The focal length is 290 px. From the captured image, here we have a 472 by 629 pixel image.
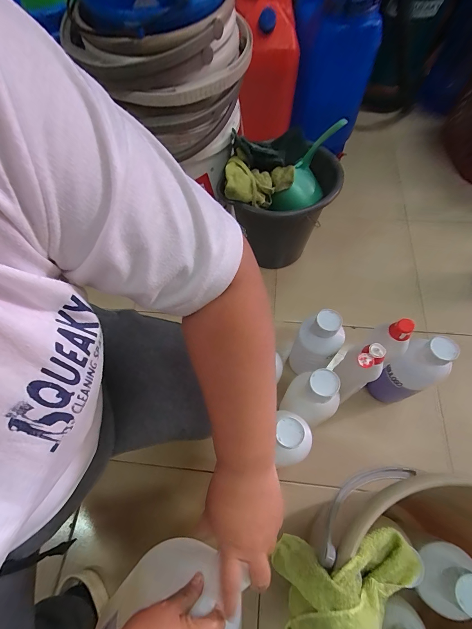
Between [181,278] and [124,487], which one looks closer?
[181,278]

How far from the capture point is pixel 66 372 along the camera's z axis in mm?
163

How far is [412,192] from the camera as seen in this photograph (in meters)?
1.155

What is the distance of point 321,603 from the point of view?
0.262 m

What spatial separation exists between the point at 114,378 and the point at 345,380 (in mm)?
418

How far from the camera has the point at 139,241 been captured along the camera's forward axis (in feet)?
0.581

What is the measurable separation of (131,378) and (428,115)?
150.0 centimetres

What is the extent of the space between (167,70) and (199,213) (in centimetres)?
49.7

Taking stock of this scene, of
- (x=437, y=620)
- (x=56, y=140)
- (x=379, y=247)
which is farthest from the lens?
(x=379, y=247)

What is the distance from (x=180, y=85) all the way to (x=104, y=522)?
869 millimetres

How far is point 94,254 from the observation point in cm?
16.7

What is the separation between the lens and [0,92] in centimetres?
11.5

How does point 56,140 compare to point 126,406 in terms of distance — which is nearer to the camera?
point 56,140

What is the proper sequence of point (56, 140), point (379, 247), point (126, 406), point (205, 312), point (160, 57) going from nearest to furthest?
point (56, 140) < point (205, 312) < point (126, 406) < point (160, 57) < point (379, 247)

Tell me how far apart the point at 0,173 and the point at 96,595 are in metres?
0.690

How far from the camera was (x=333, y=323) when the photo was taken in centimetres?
53.9

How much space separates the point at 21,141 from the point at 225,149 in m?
0.700

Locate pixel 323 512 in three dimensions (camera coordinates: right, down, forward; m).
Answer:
(0.184, 0.425, 0.562)

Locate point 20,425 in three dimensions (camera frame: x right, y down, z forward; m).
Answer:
(-0.118, 0.062, 0.145)

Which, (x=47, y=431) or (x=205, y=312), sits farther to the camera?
(x=205, y=312)

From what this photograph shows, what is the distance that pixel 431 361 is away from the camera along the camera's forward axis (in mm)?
536

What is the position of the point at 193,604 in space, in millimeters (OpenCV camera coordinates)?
(-40, 273, 232)

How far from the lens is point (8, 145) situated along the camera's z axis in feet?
0.395
